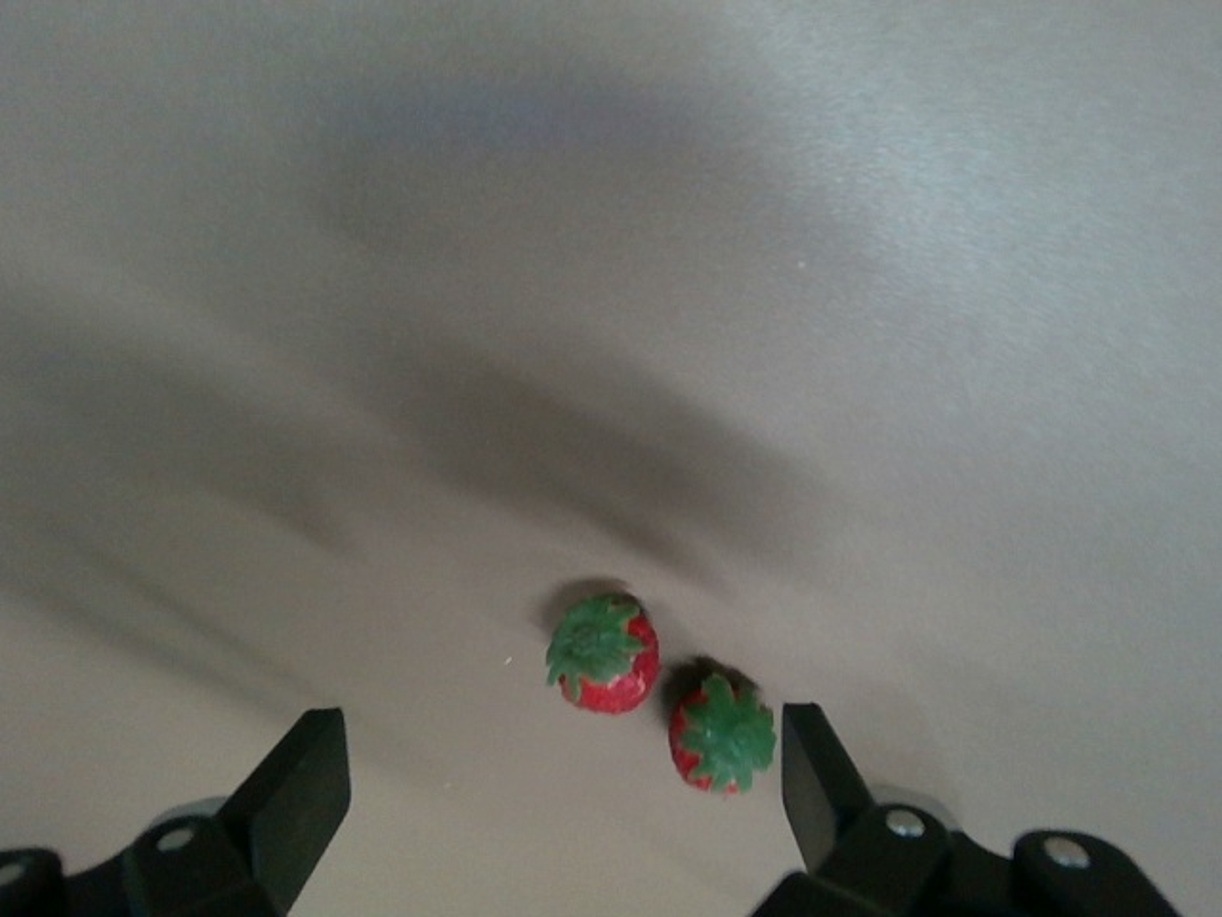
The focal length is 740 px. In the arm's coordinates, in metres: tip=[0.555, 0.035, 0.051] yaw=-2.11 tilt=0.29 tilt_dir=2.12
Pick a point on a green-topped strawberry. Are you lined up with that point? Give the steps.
Green-topped strawberry: at (604, 640)
Going straight down, the gripper lands at: (599, 611)
Offset right in the image ≈ 0.002 m
Offset up in the image ≈ -0.005 m
Image right, in the arm's axes = (cos(yaw), sin(yaw)) = (cos(-2.11), sin(-2.11)) = (-0.513, -0.858)
Image up, in the arm's axes = (-sin(yaw), cos(yaw)) = (0.858, -0.513)
Move = offset right · image right + offset up · image up = 0.002 · (-0.513, -0.858) + (-0.005) · (0.858, -0.513) = (-0.005, 0.001) m
New position = tip + move = (0.555, 0.035) + (-0.005, 0.001) = (0.550, 0.036) m
Length of the move = √((-0.005)² + 0.001²) = 0.005 m
Lined up (within 0.02 m)? 0.005 < 0.02, so yes
